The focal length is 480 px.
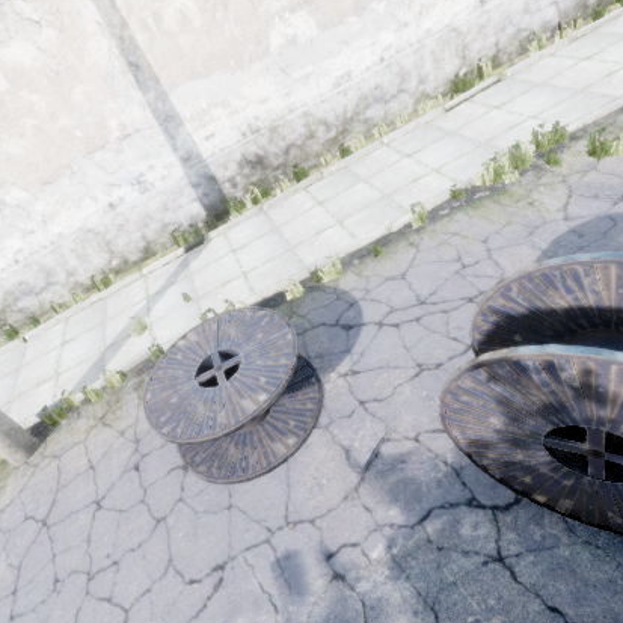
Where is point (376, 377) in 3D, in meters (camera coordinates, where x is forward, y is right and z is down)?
(6.02, 0.76, 0.81)

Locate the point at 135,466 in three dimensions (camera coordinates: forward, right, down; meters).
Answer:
(6.31, -2.40, 2.09)

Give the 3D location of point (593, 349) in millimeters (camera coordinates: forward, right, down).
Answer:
(2862, 1545, 207)

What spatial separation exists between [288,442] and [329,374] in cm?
108

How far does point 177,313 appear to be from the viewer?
8.66m

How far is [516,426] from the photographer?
3670 mm

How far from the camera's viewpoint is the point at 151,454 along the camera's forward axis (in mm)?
6368

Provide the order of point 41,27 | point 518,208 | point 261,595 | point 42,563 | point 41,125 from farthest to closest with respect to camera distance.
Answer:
point 41,125, point 41,27, point 518,208, point 42,563, point 261,595

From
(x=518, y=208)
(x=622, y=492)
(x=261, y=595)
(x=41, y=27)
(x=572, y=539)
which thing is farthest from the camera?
(x=41, y=27)

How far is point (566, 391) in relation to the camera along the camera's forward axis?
3175 mm

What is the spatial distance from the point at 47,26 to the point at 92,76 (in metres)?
1.03

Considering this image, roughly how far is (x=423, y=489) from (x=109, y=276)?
28.0 feet

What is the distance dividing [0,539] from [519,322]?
692cm

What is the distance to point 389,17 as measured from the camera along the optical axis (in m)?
10.0

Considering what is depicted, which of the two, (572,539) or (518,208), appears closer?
(572,539)

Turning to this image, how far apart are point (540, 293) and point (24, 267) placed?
10208 mm

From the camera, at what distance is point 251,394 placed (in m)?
5.29

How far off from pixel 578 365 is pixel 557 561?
201 centimetres

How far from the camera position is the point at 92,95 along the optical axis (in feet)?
29.0

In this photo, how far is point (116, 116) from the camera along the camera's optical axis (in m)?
9.16

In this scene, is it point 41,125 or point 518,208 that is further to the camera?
point 41,125

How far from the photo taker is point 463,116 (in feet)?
33.8

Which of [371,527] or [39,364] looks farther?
[39,364]
